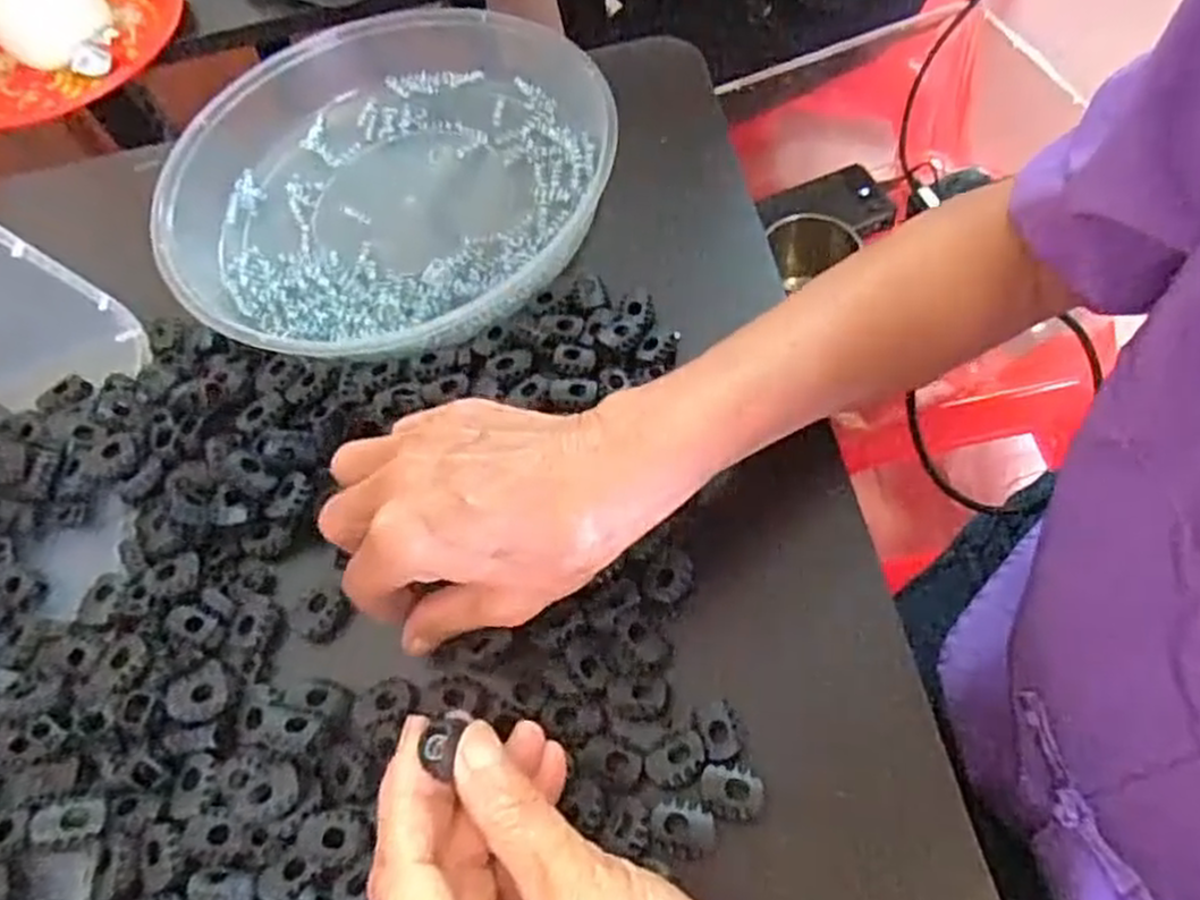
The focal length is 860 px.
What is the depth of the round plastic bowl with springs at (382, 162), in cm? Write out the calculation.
Edges: (157, 179), (611, 176)
Real size ≈ 23.8 cm
Size in pixels = sqrt((611 - 157)^2 + (179 - 176)^2) = 454 px
Distance from the camera = focal length * real size / size in pixels = 860 * 23.8 / 454 = 45.1 cm
